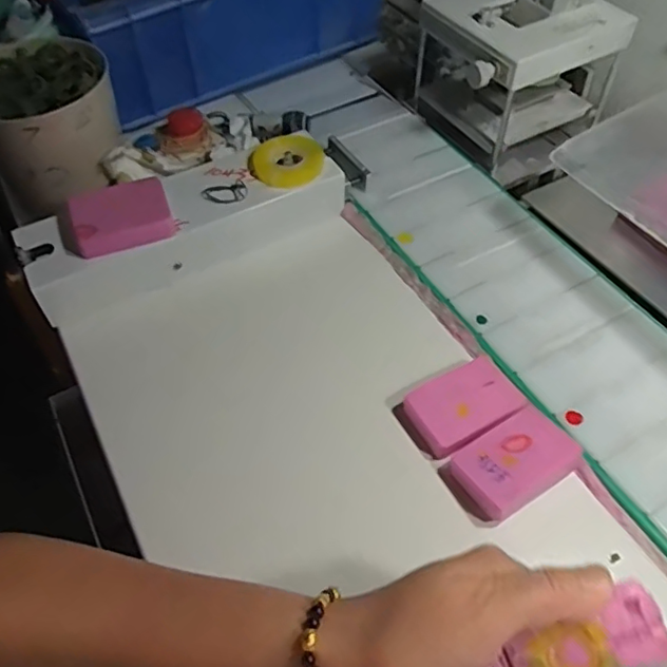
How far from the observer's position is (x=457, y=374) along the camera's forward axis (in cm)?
42.0

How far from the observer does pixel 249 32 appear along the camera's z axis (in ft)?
2.053

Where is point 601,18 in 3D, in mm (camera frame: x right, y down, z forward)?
(219, -259, 514)

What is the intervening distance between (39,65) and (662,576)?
0.558 metres

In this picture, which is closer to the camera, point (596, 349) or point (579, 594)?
point (579, 594)

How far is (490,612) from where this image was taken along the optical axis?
24.2cm

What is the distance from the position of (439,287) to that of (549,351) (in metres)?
0.093

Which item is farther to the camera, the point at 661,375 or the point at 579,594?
the point at 661,375

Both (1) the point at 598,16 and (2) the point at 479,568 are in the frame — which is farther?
(1) the point at 598,16

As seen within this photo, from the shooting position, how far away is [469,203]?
53.0 cm

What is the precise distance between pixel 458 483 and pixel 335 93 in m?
0.497

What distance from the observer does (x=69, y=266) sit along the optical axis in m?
0.444

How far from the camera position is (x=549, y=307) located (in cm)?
46.2

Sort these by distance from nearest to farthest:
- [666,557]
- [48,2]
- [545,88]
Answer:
1. [666,557]
2. [48,2]
3. [545,88]

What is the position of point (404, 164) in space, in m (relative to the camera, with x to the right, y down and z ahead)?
(0.065, -0.155, 0.567)

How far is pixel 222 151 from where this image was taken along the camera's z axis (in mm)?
531

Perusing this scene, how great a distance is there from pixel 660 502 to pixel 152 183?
40.2 cm

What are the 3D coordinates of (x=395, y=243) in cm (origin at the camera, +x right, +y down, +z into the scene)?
(5.0, -7.4, 51.0)

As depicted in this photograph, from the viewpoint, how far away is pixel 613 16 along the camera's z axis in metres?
0.518

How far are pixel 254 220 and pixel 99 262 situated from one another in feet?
0.408

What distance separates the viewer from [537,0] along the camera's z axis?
532 mm

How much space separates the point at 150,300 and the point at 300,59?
13.99 inches

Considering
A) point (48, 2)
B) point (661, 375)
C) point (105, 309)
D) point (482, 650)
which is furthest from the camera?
point (48, 2)
